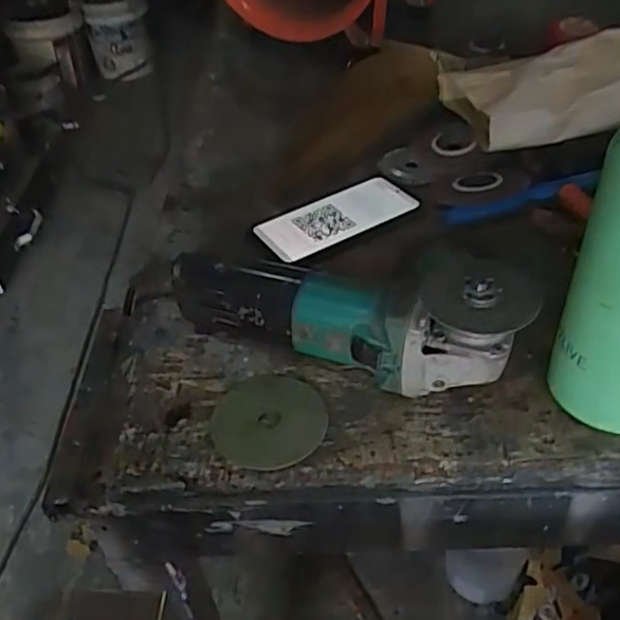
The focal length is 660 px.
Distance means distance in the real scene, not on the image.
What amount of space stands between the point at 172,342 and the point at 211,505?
0.141 meters

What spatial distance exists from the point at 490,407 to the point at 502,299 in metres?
0.091

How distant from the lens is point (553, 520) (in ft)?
1.474

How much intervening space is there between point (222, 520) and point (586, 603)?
688mm

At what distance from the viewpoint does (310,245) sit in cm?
58.4

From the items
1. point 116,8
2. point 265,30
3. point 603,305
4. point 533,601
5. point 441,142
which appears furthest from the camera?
point 116,8

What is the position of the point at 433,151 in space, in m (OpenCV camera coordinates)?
(0.129, -0.166, 0.688)

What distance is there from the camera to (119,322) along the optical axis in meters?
0.550

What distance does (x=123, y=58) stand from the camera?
2.129m

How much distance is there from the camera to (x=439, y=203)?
25.17 inches

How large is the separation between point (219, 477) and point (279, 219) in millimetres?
269

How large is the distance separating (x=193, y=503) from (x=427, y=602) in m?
0.783

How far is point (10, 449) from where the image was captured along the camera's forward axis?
1333 mm

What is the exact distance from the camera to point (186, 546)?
1.553ft

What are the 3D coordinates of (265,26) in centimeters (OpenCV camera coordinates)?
(-5.8, -36.4, 84.3)

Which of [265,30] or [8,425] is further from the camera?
[8,425]

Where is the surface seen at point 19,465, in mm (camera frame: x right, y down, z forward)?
(-583, 311, 1317)

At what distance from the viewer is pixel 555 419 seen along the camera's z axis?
18.05 inches

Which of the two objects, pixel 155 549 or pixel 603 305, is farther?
pixel 155 549

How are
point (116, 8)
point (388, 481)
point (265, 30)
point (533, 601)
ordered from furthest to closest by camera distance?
point (116, 8), point (533, 601), point (265, 30), point (388, 481)

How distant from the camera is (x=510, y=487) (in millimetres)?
435

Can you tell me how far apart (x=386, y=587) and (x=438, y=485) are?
0.762 meters

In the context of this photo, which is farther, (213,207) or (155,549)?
(213,207)
